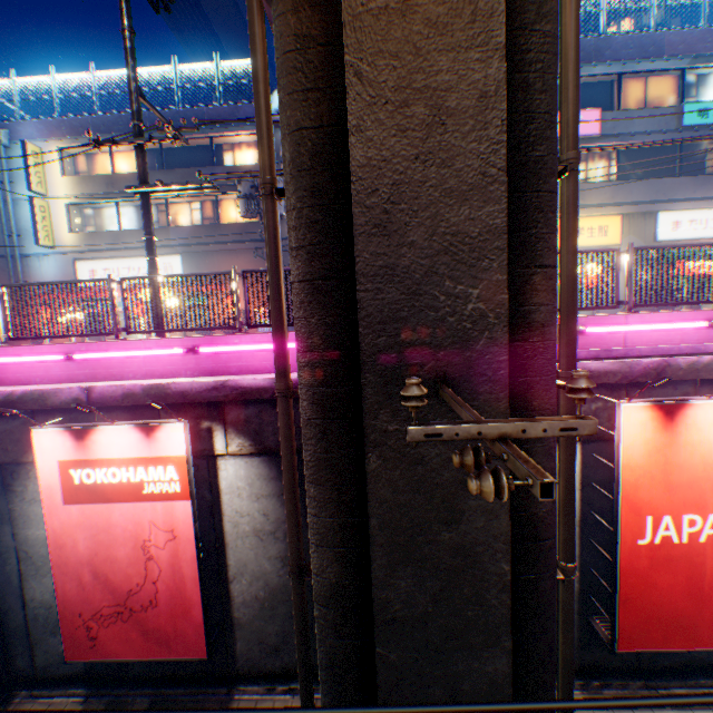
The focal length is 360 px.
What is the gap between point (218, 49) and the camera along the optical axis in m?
31.9

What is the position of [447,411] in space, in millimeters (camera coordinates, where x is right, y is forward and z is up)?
(946, 3713, -574)

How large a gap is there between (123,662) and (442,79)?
11096 mm

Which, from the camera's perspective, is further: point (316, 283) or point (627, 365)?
point (627, 365)

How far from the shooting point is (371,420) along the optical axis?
12.3 feet

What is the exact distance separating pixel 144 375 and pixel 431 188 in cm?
627

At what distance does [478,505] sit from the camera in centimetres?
381

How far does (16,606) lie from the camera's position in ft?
23.5

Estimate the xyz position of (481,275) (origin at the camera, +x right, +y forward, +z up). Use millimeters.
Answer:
(1251, 3559, 806)

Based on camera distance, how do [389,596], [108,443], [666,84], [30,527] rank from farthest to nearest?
[666,84], [30,527], [108,443], [389,596]

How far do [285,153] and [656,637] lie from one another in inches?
372

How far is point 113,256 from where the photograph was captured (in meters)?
19.9

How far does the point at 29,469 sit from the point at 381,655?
7.22m

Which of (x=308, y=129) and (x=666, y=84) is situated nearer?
(x=308, y=129)

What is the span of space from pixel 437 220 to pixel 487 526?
10.6 ft

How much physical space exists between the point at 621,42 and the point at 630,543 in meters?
20.6

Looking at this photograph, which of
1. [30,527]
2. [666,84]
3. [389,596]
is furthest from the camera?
[666,84]

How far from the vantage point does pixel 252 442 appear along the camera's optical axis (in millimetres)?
6609

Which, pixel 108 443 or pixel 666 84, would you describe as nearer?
pixel 108 443

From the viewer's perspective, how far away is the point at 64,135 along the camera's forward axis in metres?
19.3

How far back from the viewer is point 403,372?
3.68 m

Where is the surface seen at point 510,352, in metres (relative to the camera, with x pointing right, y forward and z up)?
(1.73, 4.00, 0.04)

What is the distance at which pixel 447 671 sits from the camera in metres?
4.02
